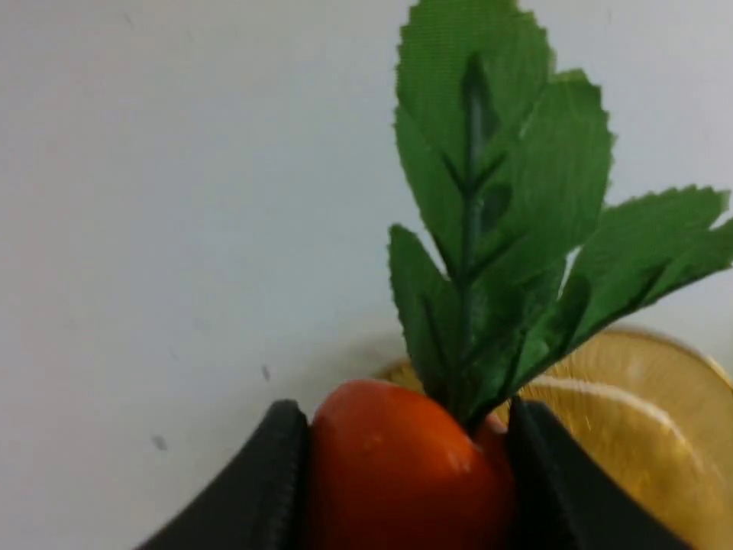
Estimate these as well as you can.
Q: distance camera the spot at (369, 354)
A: 36.8 cm
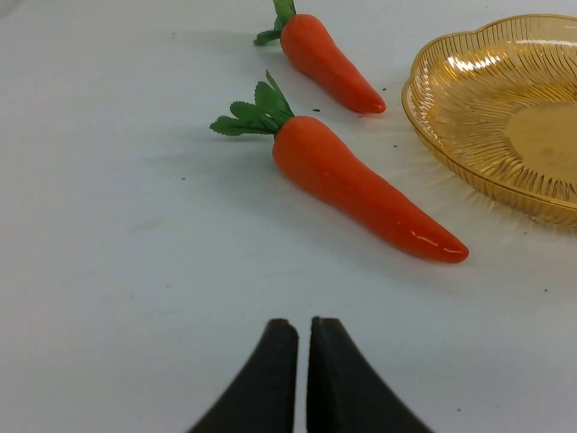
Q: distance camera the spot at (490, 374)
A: 24.4 cm
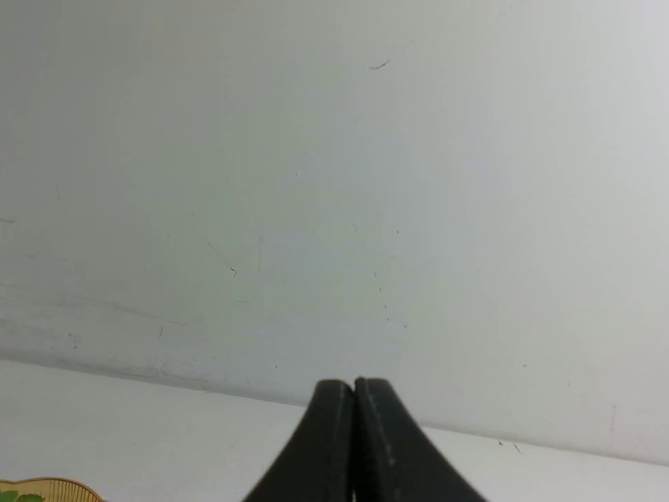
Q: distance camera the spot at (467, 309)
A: 60.8 cm
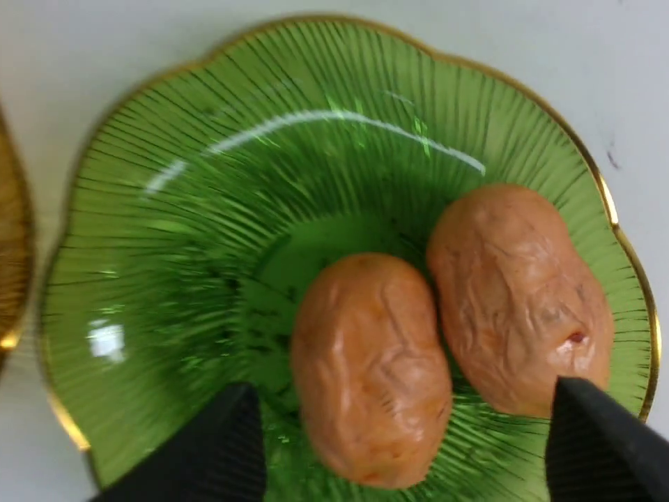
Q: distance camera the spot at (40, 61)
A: 27.9 cm
